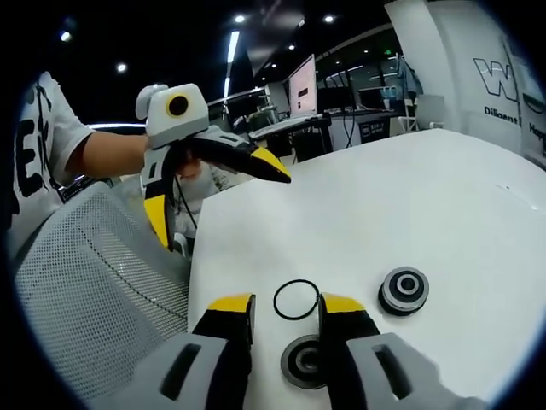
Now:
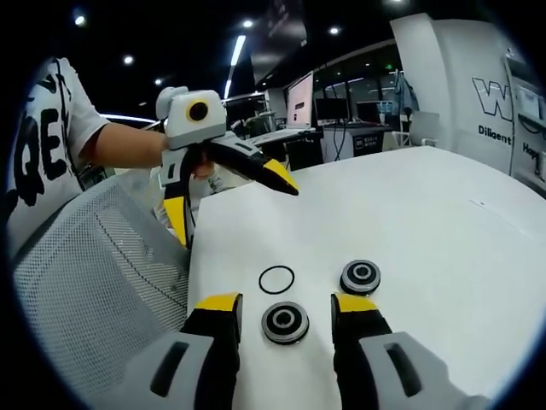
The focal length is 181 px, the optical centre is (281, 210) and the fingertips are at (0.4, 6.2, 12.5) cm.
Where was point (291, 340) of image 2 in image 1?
[315, 387]
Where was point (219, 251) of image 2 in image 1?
[222, 253]
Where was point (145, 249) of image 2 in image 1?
[137, 262]
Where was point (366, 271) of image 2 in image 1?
[412, 283]
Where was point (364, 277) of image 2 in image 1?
[411, 291]
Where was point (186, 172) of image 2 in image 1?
[169, 171]
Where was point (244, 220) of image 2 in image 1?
[249, 219]
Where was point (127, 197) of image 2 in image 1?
[112, 206]
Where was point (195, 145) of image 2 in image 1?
[178, 142]
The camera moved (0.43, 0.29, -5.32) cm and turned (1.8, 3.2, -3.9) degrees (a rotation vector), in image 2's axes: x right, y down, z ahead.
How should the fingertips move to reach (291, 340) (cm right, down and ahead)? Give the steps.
Same point in image 1: (315, 387)
Lens distortion: too large to triangulate
Depth ≈ 12.1 cm
Right of the camera ≈ 0.8 cm
Down from the camera ≈ 10.6 cm
Offset = (right, down, depth) − fingertips = (0.8, 10.6, 12.1) − (0.4, 6.2, 12.5) = (0.4, 4.4, -0.4) cm
Between the fingers? no
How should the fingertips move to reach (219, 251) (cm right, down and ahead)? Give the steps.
Same point in image 1: (222, 253)
Lens distortion: small
With the camera's turn undone = (222, 253) rotated by (-1.8, -3.2, 3.9) degrees = (207, 255)
Parallax in x = 207 − 219 = -12 px
Pixels from centre = 207 − 281 = -74 px
Depth = (focal length × move right − pixels from centre × move ahead) / parallax = (181 × 0.43 − (-74) × (-5.32)) / (-12) = (77.83 − 393.68) / (-12) = -315.85 / (-12) = 26.3 cm
Right of the camera ≈ -9.4 cm
Down from the camera ≈ 6.3 cm
Offset = (right, down, depth) − fingertips = (-9.4, 6.3, 26.3) − (0.4, 6.2, 12.5) = (-9.8, 0.1, 13.8) cm
Between the fingers? no
